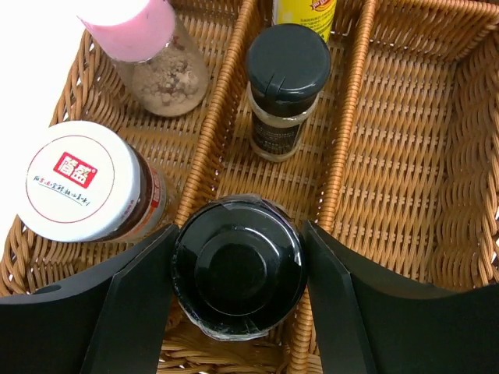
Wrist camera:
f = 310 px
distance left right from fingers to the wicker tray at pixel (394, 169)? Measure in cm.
right 11.7 cm
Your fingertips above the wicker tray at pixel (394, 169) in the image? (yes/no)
no
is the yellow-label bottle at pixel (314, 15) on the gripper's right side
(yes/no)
yes
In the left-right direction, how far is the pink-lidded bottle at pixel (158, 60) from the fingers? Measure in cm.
left 5.1 cm
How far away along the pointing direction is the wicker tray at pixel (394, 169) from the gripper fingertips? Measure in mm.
83 mm
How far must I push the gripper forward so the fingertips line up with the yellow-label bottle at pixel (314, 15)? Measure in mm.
114 mm
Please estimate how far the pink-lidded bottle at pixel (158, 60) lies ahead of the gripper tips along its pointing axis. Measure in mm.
100 mm
